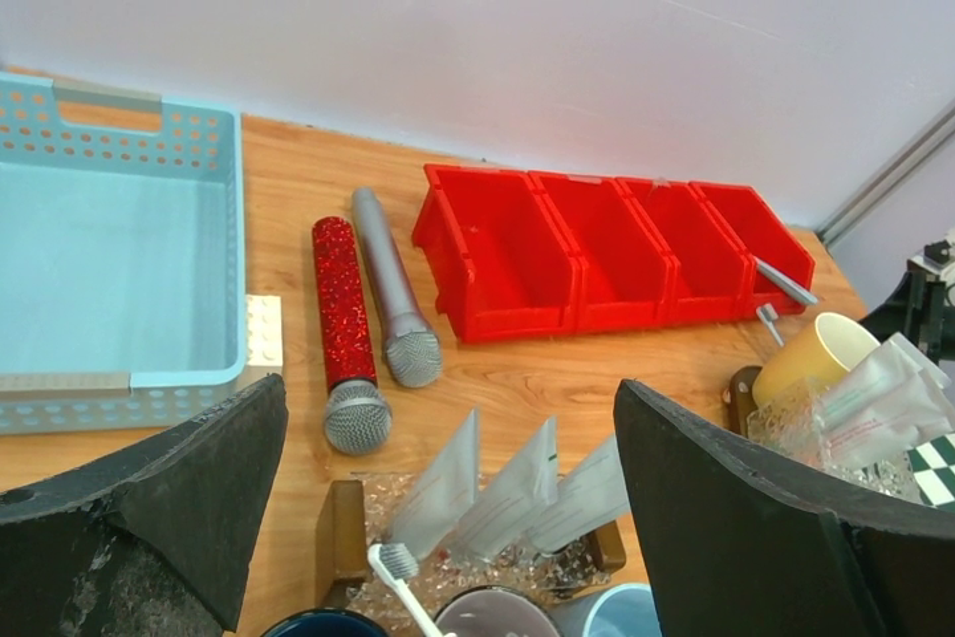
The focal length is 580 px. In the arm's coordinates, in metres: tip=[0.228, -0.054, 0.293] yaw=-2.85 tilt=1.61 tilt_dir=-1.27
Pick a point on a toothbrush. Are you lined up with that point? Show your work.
Toothbrush: at (393, 563)
Going straight down, the gripper lands at: (334, 602)
Error right in the image ≈ 0.018 m
Error up in the image ≈ 0.003 m
Image right, in the arm's axes = (cos(yaw), sin(yaw)) = (cos(-2.85), sin(-2.85)) = (-0.958, -0.287)
Image up, in the arm's axes = (-sin(yaw), cos(yaw)) = (0.287, -0.958)
Move = error right × image right + error up × image up = 0.018 × (-0.958, -0.287) + 0.003 × (0.287, -0.958) = (-0.016, -0.008) m
Target = tip + move = (0.228, -0.054) + (-0.016, -0.008) = (0.212, -0.062) m
Distance to move = √((-0.016)² + (-0.008)²) = 0.018 m
Lined up (within 0.02 m)? 0.018 < 0.02, so yes
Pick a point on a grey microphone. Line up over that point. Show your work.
Grey microphone: at (411, 348)
Going straight down, the gripper lands at: (334, 602)
Error right in the image ≈ 0.040 m
Error up in the image ≈ 0.207 m
Image right, in the arm's axes = (cos(yaw), sin(yaw)) = (cos(-2.85), sin(-2.85)) = (-0.958, -0.287)
Image up, in the arm's axes = (-sin(yaw), cos(yaw)) = (0.287, -0.958)
Move = error right × image right + error up × image up = 0.040 × (-0.958, -0.287) + 0.207 × (0.287, -0.958) = (0.021, -0.210) m
Target = tip + move = (0.228, -0.054) + (0.021, -0.210) = (0.249, -0.264) m
Distance to move = √(0.021² + (-0.210)²) = 0.211 m
Lined up before the move (within 0.02 m)? 0.211 ≥ 0.02, so no
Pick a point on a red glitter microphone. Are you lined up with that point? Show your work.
Red glitter microphone: at (357, 412)
Going straight down, the gripper lands at: (334, 602)
Error right in the image ≈ 0.003 m
Error up in the image ≈ 0.137 m
Image right, in the arm's axes = (cos(yaw), sin(yaw)) = (cos(-2.85), sin(-2.85)) = (-0.958, -0.287)
Image up, in the arm's axes = (-sin(yaw), cos(yaw)) = (0.287, -0.958)
Move = error right × image right + error up × image up = 0.003 × (-0.958, -0.287) + 0.137 × (0.287, -0.958) = (0.036, -0.132) m
Target = tip + move = (0.228, -0.054) + (0.036, -0.132) = (0.264, -0.186) m
Distance to move = √(0.036² + (-0.132)²) = 0.137 m
Lined up (within 0.02 m)? 0.137 ≥ 0.02, so no
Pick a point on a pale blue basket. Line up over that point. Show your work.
Pale blue basket: at (64, 291)
Going straight down, the gripper lands at: (334, 602)
Error right in the image ≈ -0.232 m
Error up in the image ≈ 0.225 m
Image right, in the arm's axes = (cos(yaw), sin(yaw)) = (cos(-2.85), sin(-2.85)) = (-0.958, -0.287)
Image up, in the arm's axes = (-sin(yaw), cos(yaw)) = (0.287, -0.958)
Move = error right × image right + error up × image up = -0.232 × (-0.958, -0.287) + 0.225 × (0.287, -0.958) = (0.287, -0.149) m
Target = tip + move = (0.228, -0.054) + (0.287, -0.149) = (0.515, -0.203) m
Distance to move = √(0.287² + (-0.149)²) = 0.323 m
Lined up before the move (within 0.02 m)? 0.323 ≥ 0.02, so no
